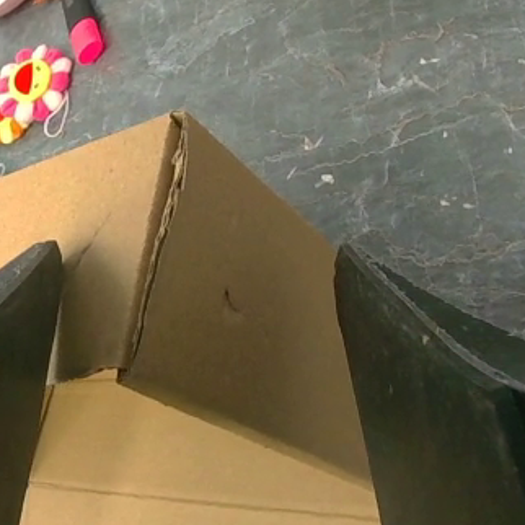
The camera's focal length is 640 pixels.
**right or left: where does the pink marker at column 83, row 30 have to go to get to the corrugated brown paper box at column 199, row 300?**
right

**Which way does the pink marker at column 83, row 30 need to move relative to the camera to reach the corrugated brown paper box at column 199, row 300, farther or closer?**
closer

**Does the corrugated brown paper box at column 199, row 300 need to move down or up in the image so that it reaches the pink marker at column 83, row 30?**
up

